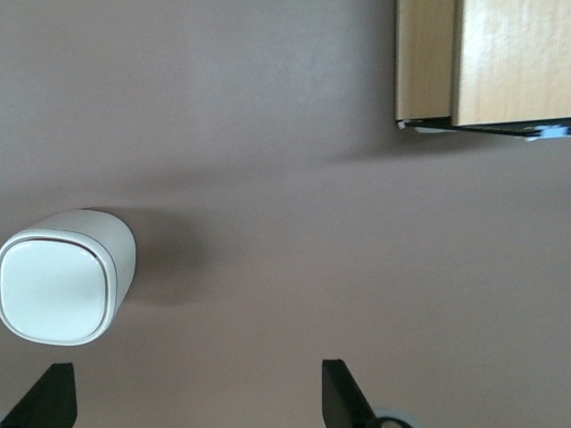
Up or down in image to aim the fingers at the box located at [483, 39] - up
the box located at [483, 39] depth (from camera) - 14in
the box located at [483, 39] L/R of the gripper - right
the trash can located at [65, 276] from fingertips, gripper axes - left by 6in, then down by 2in, then forward by 11in
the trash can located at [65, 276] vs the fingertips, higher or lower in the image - higher
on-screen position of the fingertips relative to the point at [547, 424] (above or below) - above
